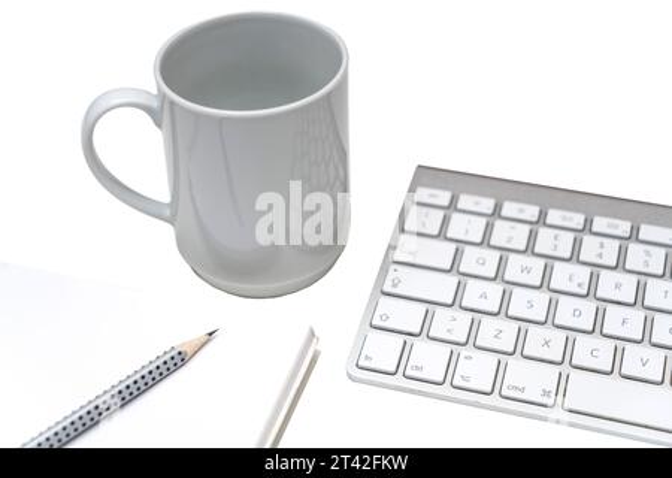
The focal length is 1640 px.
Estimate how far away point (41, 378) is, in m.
0.64
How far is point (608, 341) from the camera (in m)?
0.66
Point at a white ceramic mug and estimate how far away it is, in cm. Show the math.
Position in the image: (244, 145)
Edge pixels: (241, 14), (250, 295)
Size in the image = sqrt((250 - 241)^2 + (295 - 14)^2) = 281 px
Physical size ≈ 11.4 cm
Depth = focal length * physical size / size in the image = 1640 * 11.4 / 281 = 66.5 cm
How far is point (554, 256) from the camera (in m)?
0.70
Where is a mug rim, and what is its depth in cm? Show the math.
Position in the image: (250, 111)
Edge pixels: (154, 72), (348, 60)
Size in the image = sqrt((348 - 154)^2 + (72 - 60)^2) = 194 px
Physical size ≈ 7.6 cm
Depth = focal length * physical size / size in the image = 1640 * 7.6 / 194 = 64.2 cm
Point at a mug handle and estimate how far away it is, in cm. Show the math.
Position in the image: (97, 163)
Edge pixels: (109, 91), (135, 208)
Size in the image = sqrt((135 - 109)^2 + (208 - 91)^2) = 120 px
Physical size ≈ 4.8 cm
Depth = focal length * physical size / size in the image = 1640 * 4.8 / 120 = 65.6 cm
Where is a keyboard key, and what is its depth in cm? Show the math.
Position in the image: (420, 284)
Edge pixels: (386, 278), (456, 290)
Size in the image = sqrt((456 - 386)^2 + (290 - 278)^2) = 71 px
Physical size ≈ 3.0 cm
Depth = focal length * physical size / size in the image = 1640 * 3.0 / 71 = 69.3 cm
